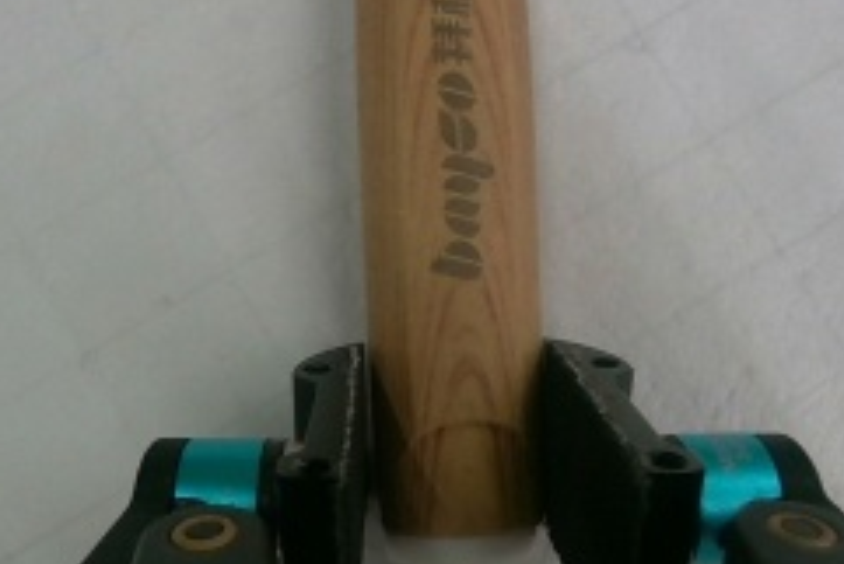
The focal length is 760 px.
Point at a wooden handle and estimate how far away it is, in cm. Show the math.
Pixel: (443, 15)
Opposite edges: (364, 249), (532, 244)
Apparent size = √((532 − 364)² + (249 − 244)²) = 168 px
Physical size ≈ 1.9 cm
Distance from the camera = focal length × physical size / apparent size = 760 × 1.9 / 168 = 8.6 cm
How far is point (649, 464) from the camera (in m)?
0.066
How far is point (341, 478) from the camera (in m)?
0.066
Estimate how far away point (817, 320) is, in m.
0.108
